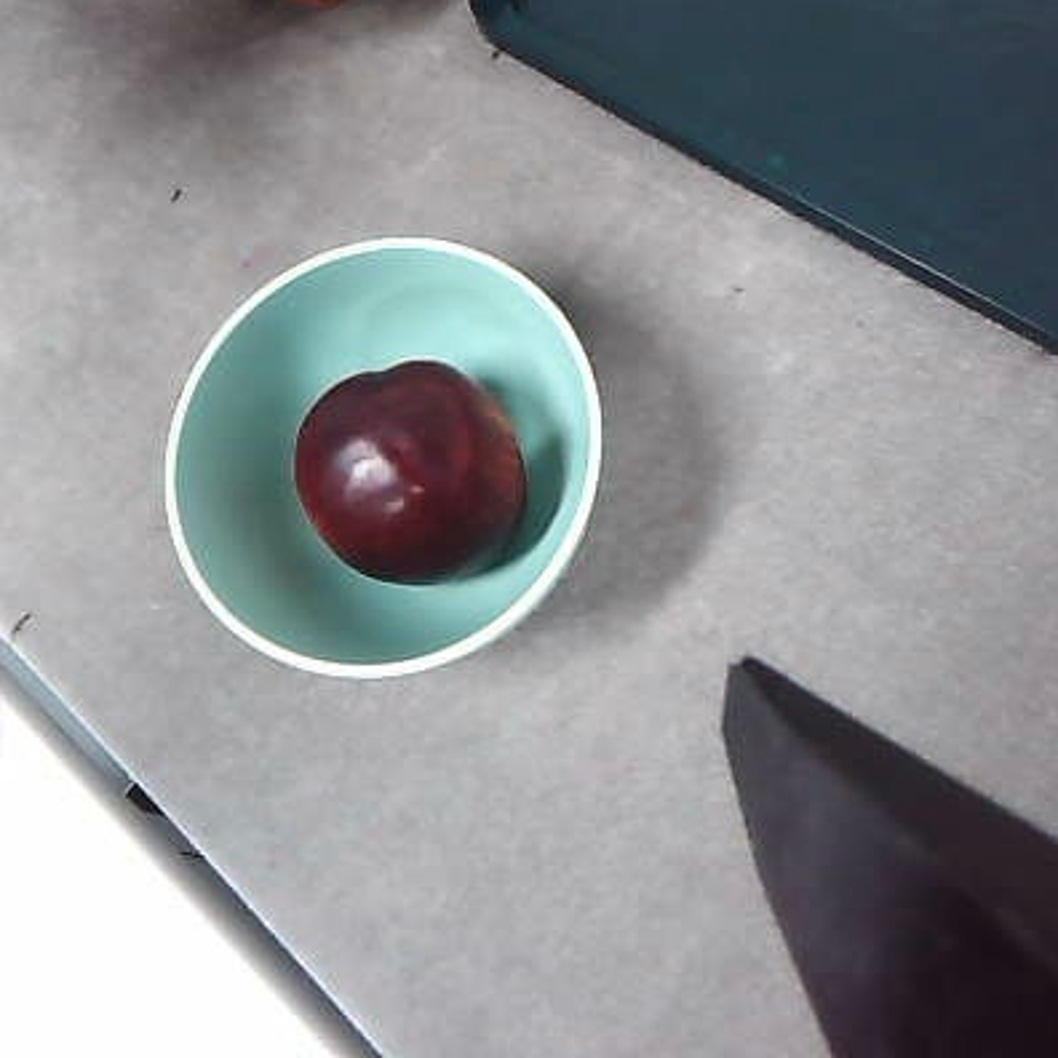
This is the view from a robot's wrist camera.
Between the glossy maroon plum at [407, 463] and the teal bowl at [367, 308], the nearer to the camera turns out to be the glossy maroon plum.
For the glossy maroon plum at [407, 463], the width is 5.9 centimeters.
